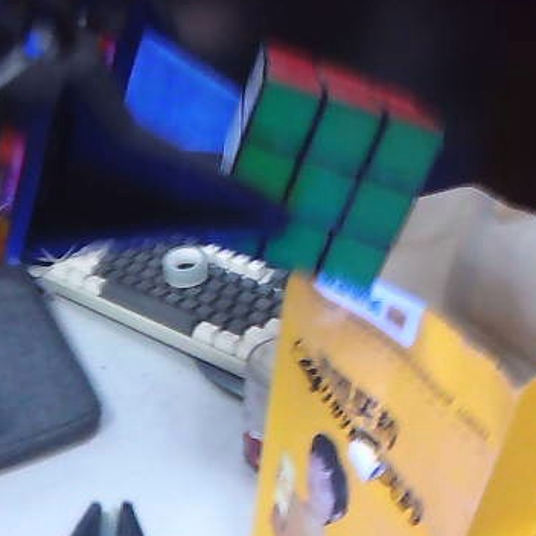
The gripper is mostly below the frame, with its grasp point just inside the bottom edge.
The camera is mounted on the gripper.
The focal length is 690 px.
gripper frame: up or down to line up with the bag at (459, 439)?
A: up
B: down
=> B
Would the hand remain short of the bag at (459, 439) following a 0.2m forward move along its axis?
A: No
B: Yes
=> A
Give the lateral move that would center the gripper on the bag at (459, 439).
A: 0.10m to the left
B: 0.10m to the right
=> B
